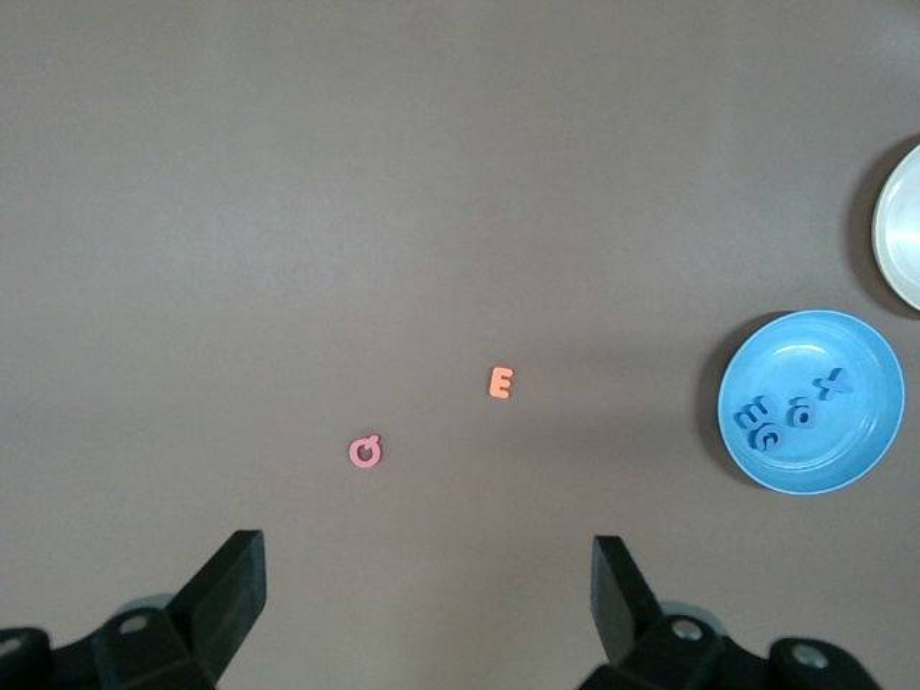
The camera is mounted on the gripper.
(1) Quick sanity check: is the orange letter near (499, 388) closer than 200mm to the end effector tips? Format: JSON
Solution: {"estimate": false}
